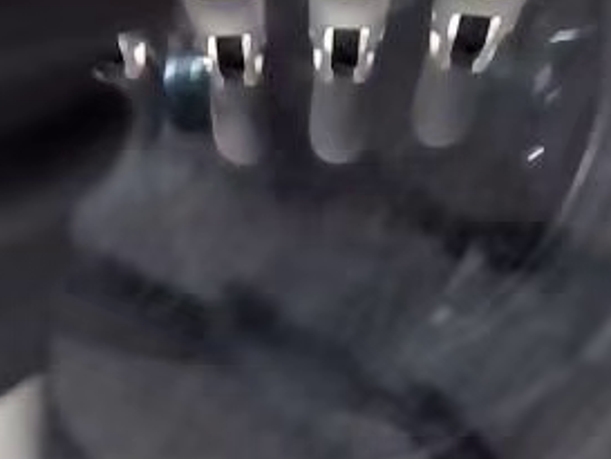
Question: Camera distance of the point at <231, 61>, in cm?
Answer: 14.8 cm

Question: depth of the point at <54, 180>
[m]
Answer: 0.068 m

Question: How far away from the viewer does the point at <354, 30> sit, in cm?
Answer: 13.7 cm

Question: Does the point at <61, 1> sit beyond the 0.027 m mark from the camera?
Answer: yep

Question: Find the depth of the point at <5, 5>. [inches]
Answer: 2.3 in

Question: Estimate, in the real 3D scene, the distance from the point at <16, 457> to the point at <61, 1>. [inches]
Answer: 2.1 in

